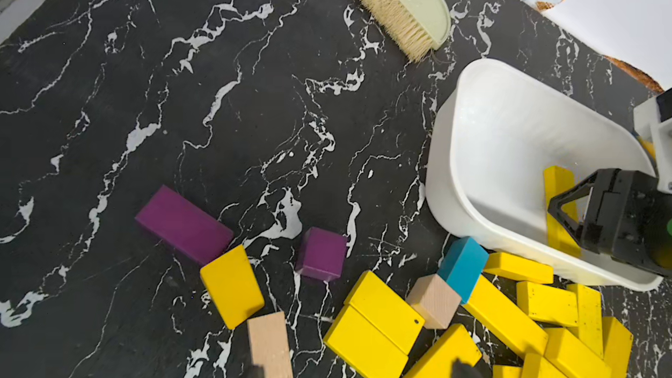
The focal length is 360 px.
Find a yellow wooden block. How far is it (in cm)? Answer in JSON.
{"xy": [488, 304], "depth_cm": 31.6}
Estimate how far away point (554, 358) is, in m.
0.311
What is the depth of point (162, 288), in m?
0.247
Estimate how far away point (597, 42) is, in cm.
55.8
